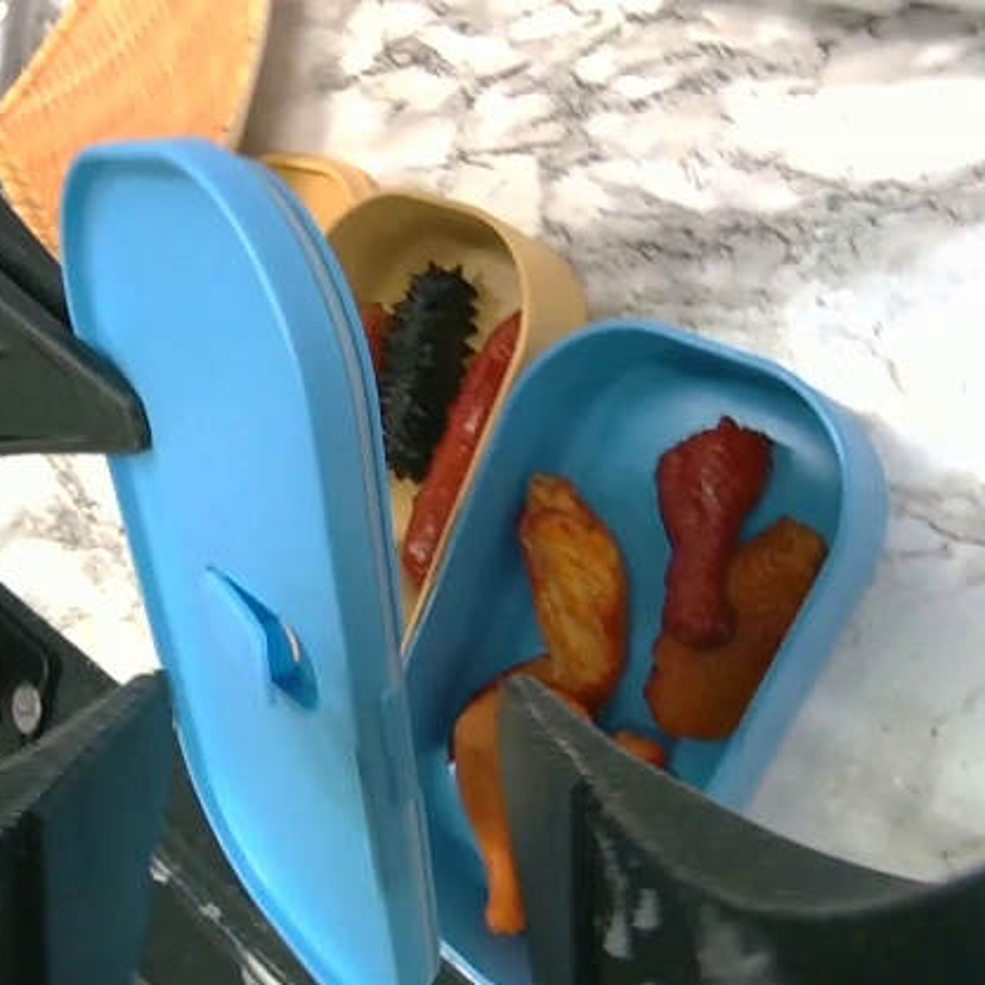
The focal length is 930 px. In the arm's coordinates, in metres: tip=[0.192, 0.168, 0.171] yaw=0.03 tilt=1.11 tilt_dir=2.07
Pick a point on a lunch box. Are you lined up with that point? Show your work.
Lunch box: at (206, 282)
Where the gripper would land if lowered straight down: (343, 693)
Gap right in the image ≈ -0.013 m
Gap up in the image ≈ 0.067 m
Image right, in the arm's axes = (cos(yaw), sin(yaw)) = (cos(0.03), sin(0.03)) = (1.000, 0.030)
Image up, in the arm's axes = (-sin(yaw), cos(yaw)) = (-0.030, 1.000)
Move = gap right × image right + gap up × image up = -0.013 × (1.000, 0.030) + 0.067 × (-0.030, 1.000) = (-0.015, 0.067) m
New position = tip + move = (0.192, 0.168) + (-0.015, 0.067) = (0.177, 0.235) m
Distance to move = √((-0.015)² + 0.067²) = 0.069 m
Lined up (within 0.02 m)? 0.069 ≥ 0.02, so no
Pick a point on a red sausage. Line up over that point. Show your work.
Red sausage: at (473, 402)
Where the gripper would land if lowered straight down: (343, 693)
Gap right in the image ≈ -0.063 m (as if seen from straight overhead; perspective puts the point's pixel right of the landing spot)
Gap up in the image ≈ 0.081 m
Image right, in the arm's axes = (cos(yaw), sin(yaw)) = (cos(0.03), sin(0.03)) = (1.000, 0.030)
Image up, in the arm's axes = (-sin(yaw), cos(yaw)) = (-0.030, 1.000)
Move = gap right × image right + gap up × image up = -0.063 × (1.000, 0.030) + 0.081 × (-0.030, 1.000) = (-0.065, 0.079) m
New position = tip + move = (0.192, 0.168) + (-0.065, 0.079) = (0.127, 0.247) m
Distance to move = √((-0.065)² + 0.079²) = 0.102 m
Lined up to begin with (within 0.02 m)? 0.102 ≥ 0.02, so no
